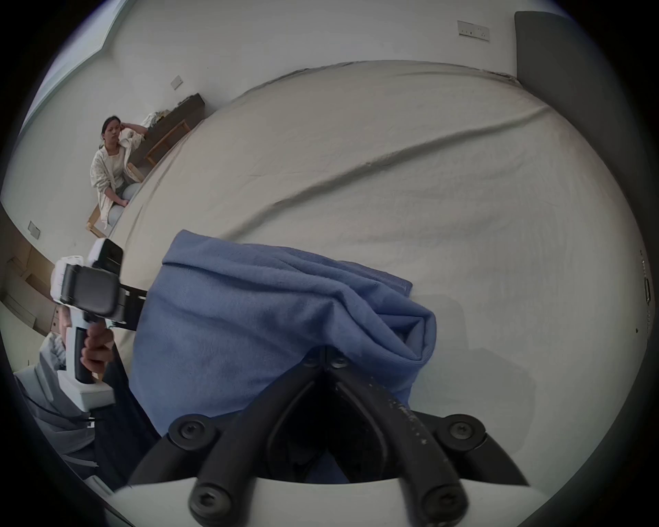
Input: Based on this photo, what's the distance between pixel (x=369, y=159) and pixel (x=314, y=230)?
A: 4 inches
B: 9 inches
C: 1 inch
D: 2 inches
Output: A
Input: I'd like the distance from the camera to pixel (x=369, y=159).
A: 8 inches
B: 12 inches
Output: A
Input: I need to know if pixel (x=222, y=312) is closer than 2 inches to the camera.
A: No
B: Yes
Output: A
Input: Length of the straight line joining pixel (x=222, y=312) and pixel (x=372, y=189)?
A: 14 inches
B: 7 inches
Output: B
